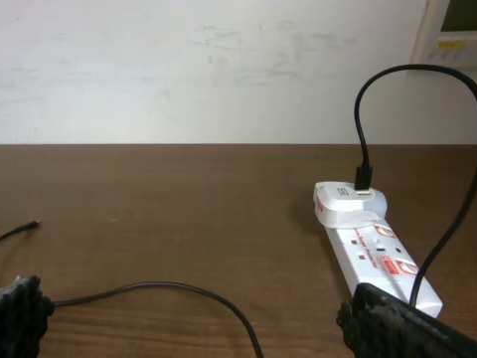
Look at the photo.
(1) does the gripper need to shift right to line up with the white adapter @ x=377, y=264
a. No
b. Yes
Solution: b
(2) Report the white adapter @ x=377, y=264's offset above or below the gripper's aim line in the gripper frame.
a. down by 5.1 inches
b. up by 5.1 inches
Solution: a
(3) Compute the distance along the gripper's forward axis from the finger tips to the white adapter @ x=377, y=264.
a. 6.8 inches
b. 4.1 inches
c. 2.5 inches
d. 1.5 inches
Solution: a
